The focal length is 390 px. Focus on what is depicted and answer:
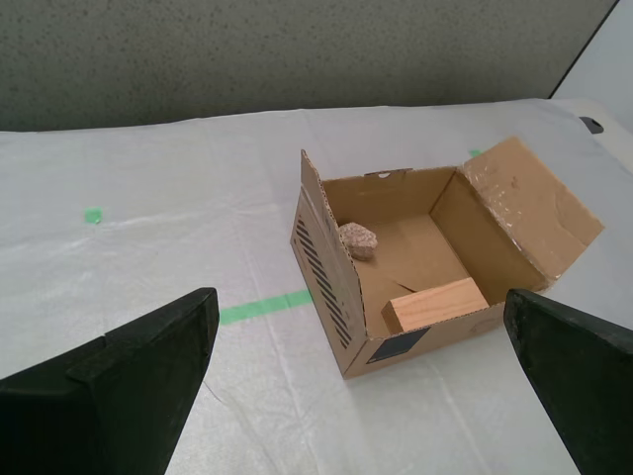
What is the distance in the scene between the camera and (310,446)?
38.7 centimetres

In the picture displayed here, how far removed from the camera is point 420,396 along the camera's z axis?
44.0 centimetres

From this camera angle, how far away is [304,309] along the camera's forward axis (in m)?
0.47

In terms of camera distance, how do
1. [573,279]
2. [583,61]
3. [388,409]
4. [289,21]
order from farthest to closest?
[583,61]
[289,21]
[573,279]
[388,409]

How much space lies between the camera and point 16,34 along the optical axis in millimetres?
564

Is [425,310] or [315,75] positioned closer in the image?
[425,310]

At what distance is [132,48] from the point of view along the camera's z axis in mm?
630

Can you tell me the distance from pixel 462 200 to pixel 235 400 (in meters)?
0.38

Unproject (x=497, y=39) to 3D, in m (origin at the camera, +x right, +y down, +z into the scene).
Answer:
(0.397, -0.468, 0.896)

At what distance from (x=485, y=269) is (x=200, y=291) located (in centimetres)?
49.0

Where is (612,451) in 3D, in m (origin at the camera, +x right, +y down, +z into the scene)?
(0.053, 0.039, 0.072)

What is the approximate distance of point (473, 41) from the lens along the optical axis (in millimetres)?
874

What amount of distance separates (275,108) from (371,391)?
60.8 centimetres

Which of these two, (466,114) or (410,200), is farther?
(466,114)

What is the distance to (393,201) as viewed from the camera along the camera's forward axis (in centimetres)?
54.2

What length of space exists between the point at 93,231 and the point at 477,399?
1.650 ft

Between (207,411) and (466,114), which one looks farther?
(466,114)

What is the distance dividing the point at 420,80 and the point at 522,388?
70.3 centimetres

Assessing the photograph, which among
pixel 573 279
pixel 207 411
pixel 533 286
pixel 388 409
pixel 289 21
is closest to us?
pixel 207 411

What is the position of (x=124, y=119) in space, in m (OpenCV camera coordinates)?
(-0.369, -0.225, 0.712)

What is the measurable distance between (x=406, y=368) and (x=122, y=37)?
2.130 feet

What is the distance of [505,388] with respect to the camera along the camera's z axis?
0.47 meters

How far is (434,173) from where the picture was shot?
522mm
